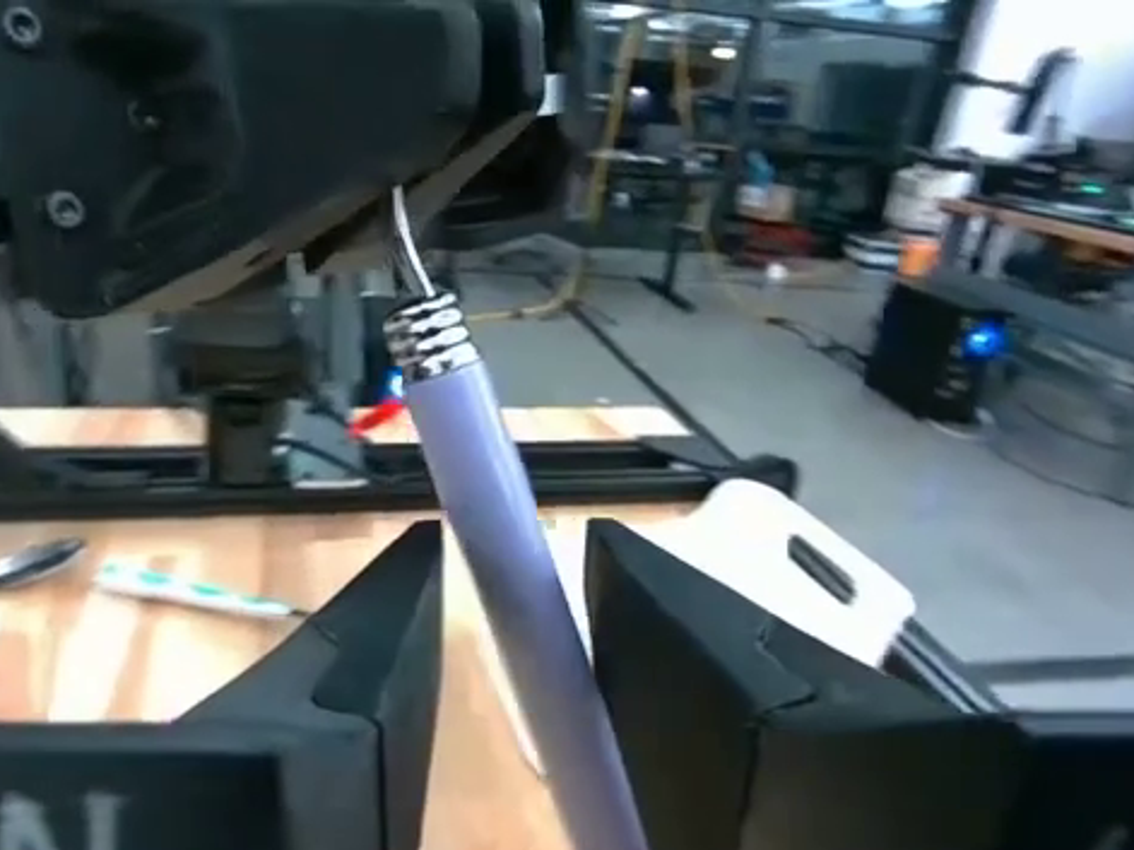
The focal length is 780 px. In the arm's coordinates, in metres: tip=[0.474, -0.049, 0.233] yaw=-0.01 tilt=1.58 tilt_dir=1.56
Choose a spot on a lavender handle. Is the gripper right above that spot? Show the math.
Lavender handle: pixel (501, 552)
Spot straight below the gripper: (535, 561)
Offset right in the picture ≈ -0.006 m
Offset up in the picture ≈ -0.006 m
Picture right, in the arm's axes = (cos(yaw), sin(yaw)) = (cos(-0.01), sin(-0.01)) = (1.000, -0.010)
Picture up, in the arm's axes = (-sin(yaw), cos(yaw)) = (0.010, 1.000)
Move = offset right × picture right + offset up × picture up = -0.006 × (1.000, -0.010) + (-0.006) × (0.010, 1.000) = (-0.006, -0.006) m
Target = tip + move = (0.474, -0.049) + (-0.006, -0.006) = (0.468, -0.055) m
Distance to move = √((-0.006)² + (-0.006)²) = 0.008 m
Lined up (within 0.02 m)? 0.008 < 0.02, so yes
